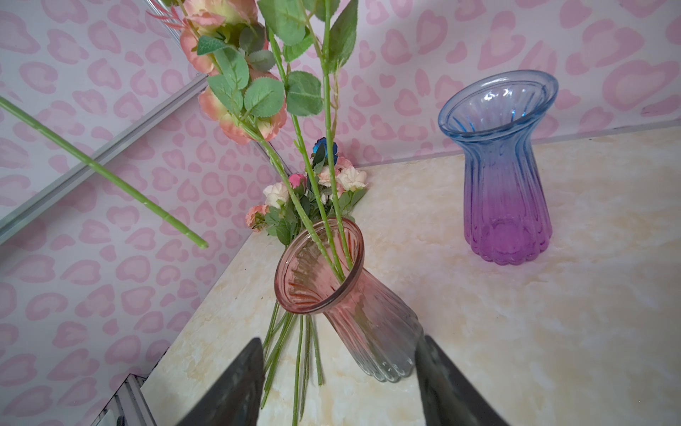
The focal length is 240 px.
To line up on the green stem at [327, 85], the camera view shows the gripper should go up.
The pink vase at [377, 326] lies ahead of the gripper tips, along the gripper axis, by 0.120m.
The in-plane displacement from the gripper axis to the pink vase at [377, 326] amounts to 0.045m right and 0.133m down.
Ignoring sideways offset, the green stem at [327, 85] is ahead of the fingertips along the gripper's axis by 0.147m.
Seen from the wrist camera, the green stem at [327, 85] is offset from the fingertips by 0.006m left.
